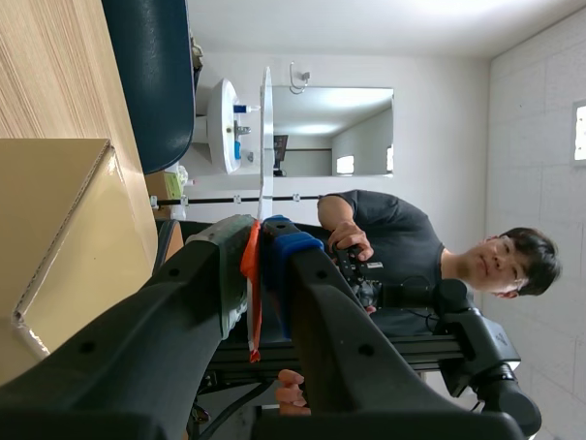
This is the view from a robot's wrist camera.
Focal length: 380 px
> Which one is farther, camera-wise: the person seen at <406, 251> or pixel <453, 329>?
The person seen at <406, 251>
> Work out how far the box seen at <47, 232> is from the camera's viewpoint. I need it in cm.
Approximately 12.9 cm
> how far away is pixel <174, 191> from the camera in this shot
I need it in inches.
Approximately 82.6 in
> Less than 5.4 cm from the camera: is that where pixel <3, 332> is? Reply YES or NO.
NO
